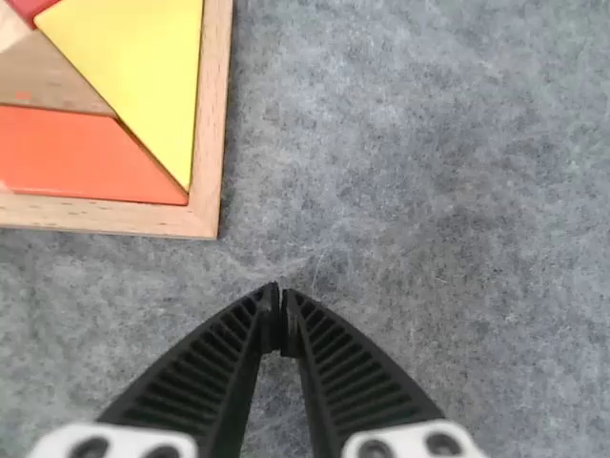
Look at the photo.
At what distance from the camera does the surface at column 307, row 187 appear? [centimetres] Roughly is fine.
Answer:
Estimated at 15cm.
Would the tray at pixel column 221, row 114 be more than 20cm from the camera in this shot? (yes/no)
Answer:
no
What's the depth to the surface at column 52, row 156? [centimetres] Roughly is fine.
Answer:
About 13cm.
What depth would a depth sensor at the camera report for the surface at column 518, row 391? [centimetres] Roughly is fine.
Answer:
It's roughly 15cm from the lens.
I need to know: is the surface at column 544, row 70 over 6.9cm from the camera? (yes/no)
Answer:
yes
Say the depth of the surface at column 294, row 308. [centimetres] Roughly is fine.
Answer:
Its depth is about 12cm.
Estimate the distance that separates the surface at column 544, row 70 and the tray at pixel column 221, row 114. [centimetres] Roughly is fine.
Answer:
Somewhere around 13cm.
